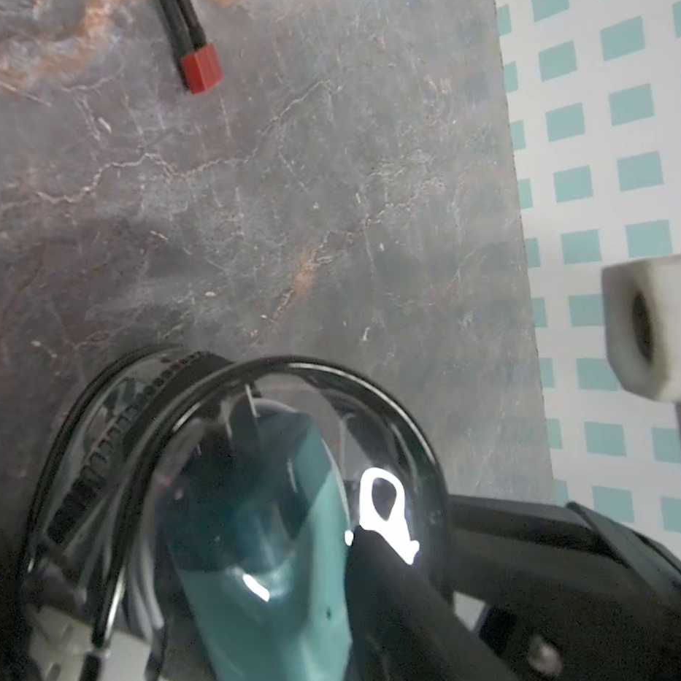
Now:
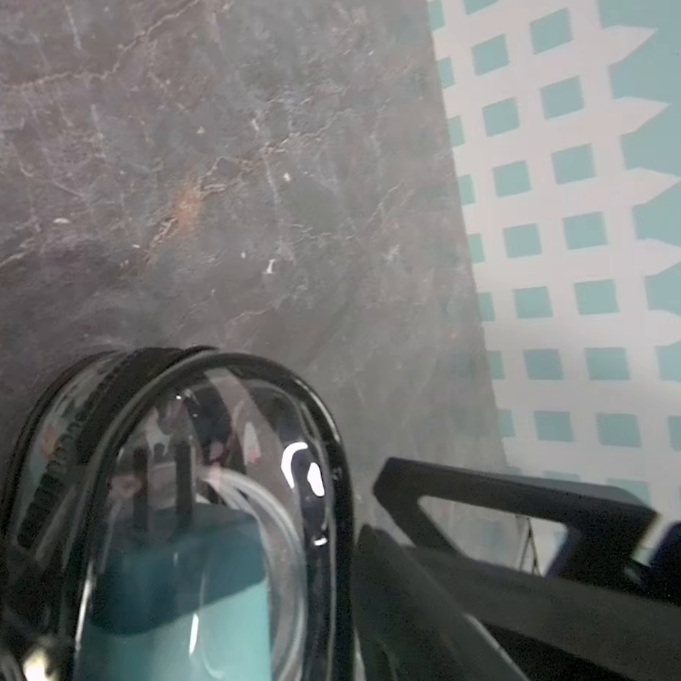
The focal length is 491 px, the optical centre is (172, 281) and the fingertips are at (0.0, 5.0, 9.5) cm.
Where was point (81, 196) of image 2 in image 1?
[225, 271]
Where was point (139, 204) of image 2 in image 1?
[266, 277]
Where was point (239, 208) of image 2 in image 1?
[343, 278]
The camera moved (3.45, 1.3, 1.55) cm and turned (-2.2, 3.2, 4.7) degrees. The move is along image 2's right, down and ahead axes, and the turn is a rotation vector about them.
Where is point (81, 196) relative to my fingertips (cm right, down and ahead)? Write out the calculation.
Same point in image 1: (225, 271)
Lens distortion: small
With the camera's turn undone = (225, 271) rotated by (2.2, -3.2, -4.7) degrees = (196, 249)
Shift in x = 196 - 81 = 115 px
Pixels from centre = 196 - 172 = 24 px
Depth = (focal length * move right - pixels from centre * move ahead) / shift = (491 * 3.45 - 24 * 1.55) / 115 = (1693.95 - 37.2) / 115 = 1656.75 / 115 = 14.4 cm
Right of the camera ~ -2.7 cm
Down from the camera ~ -2.3 cm
Offset = (right, down, depth) - fingertips = (-2.7, -2.3, 14.4) - (0.0, 5.0, 9.5) = (-2.7, -7.3, 4.9) cm
Between the fingers? no
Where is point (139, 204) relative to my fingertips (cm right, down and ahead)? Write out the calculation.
Same point in image 1: (266, 277)
Lens distortion: small
With the camera's turn undone = (266, 277) rotated by (2.2, -3.2, -4.7) degrees = (237, 252)
Shift in x = 237 - 139 = 98 px
Pixels from centre = 237 - 172 = 65 px
Depth = (focal length * move right - pixels from centre * move ahead) / shift = (491 * 3.45 - 65 * 1.55) / 98 = (1693.95 - 100.75) / 98 = 1593.2 / 98 = 16.3 cm
Right of the camera = (x - centre x) * depth / focal length = (139 - 172) * 16.3 / 491 = -1.1 cm
Down from the camera = (y - centre y) * depth / focal length = (204 - 281) * 16.3 / 491 = -2.6 cm
Offset = (right, down, depth) - fingertips = (-1.1, -2.6, 16.3) - (0.0, 5.0, 9.5) = (-1.1, -7.6, 6.8) cm
Between the fingers? no
